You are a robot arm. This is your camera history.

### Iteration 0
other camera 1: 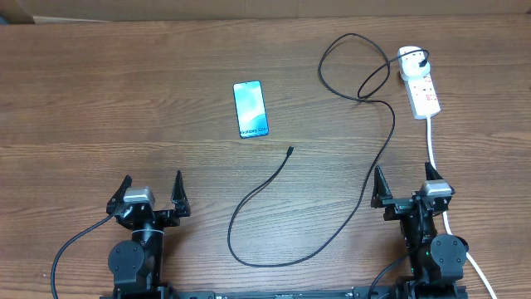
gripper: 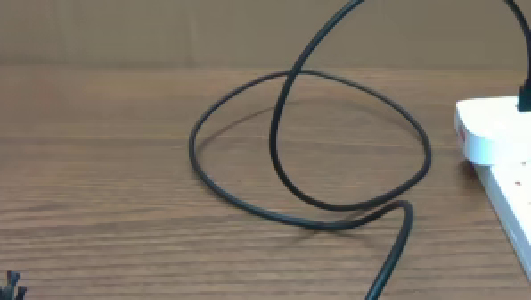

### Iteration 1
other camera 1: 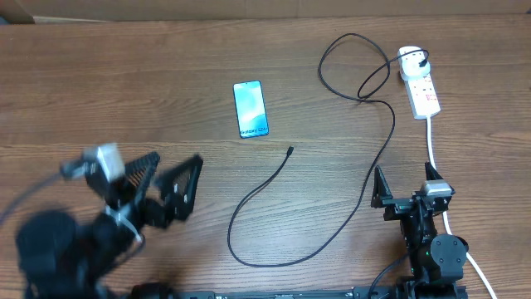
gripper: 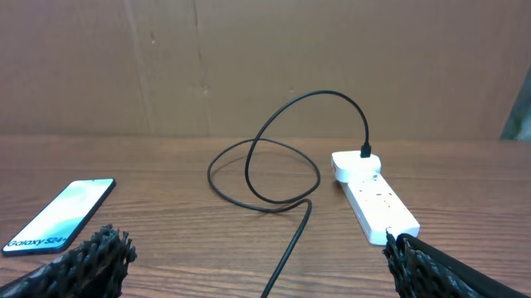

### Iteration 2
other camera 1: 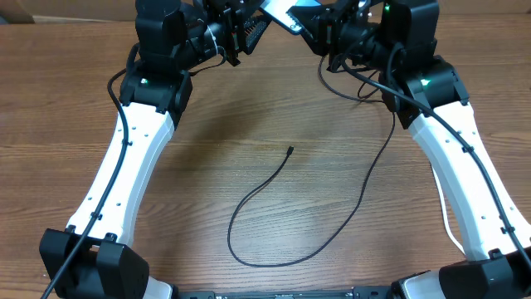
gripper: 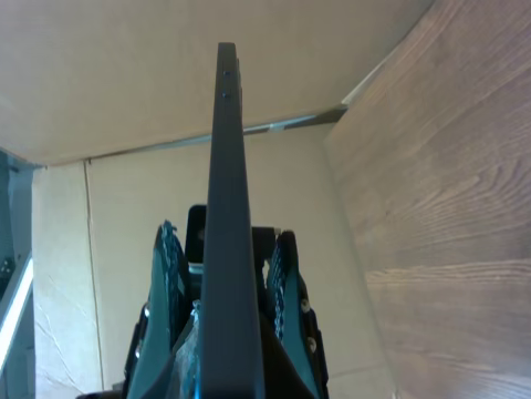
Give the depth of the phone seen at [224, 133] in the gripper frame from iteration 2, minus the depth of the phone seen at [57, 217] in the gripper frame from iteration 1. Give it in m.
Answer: -0.274 m
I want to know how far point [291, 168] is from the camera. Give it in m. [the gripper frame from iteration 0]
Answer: around 0.460 m
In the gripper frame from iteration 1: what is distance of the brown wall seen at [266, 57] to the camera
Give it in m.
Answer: around 0.555 m
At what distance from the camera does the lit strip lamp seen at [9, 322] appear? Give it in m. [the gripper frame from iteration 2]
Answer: around 2.060 m
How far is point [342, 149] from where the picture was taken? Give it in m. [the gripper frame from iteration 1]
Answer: around 0.563 m
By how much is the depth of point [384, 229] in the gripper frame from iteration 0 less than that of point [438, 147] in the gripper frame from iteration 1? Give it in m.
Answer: 0.169 m
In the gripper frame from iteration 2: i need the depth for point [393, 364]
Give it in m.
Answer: around 0.895 m
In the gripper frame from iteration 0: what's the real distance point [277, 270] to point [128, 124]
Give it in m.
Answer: around 0.238 m
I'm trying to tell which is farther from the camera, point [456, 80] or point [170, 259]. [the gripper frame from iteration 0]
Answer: point [456, 80]
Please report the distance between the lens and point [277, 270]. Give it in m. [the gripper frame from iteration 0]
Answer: around 0.367 m
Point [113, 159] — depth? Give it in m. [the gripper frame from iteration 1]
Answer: around 0.556 m
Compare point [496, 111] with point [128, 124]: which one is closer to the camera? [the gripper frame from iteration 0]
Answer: point [496, 111]
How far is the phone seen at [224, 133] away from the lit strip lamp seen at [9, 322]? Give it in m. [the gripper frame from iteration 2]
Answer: around 2.607 m
